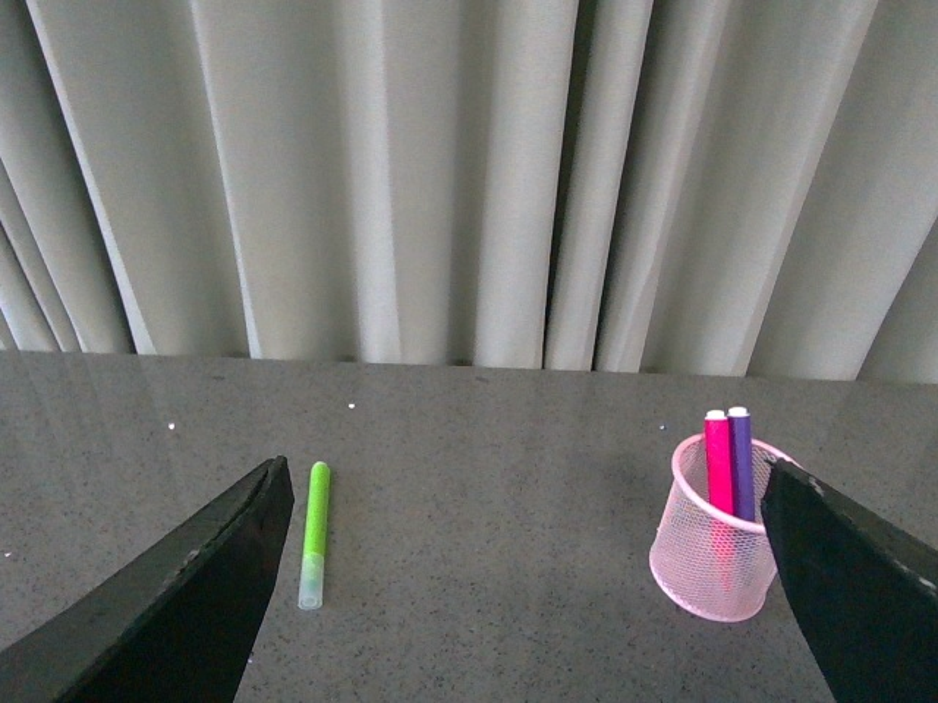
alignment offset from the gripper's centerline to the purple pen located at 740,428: right 6.6 inches and down 6.2 inches
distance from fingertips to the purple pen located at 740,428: 12.7 inches
